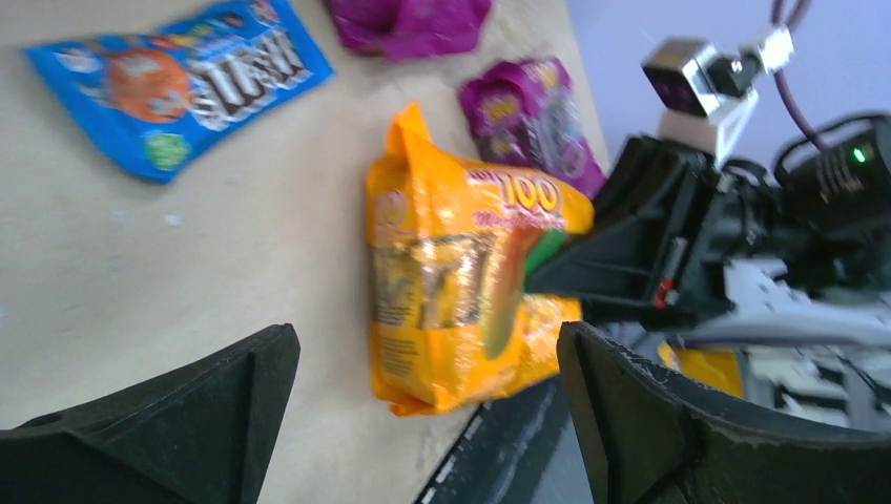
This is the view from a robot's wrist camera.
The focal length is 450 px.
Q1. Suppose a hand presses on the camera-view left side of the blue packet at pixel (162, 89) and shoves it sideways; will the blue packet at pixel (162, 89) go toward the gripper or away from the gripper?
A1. toward the gripper

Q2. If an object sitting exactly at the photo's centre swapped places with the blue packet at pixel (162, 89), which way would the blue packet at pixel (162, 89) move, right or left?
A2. right

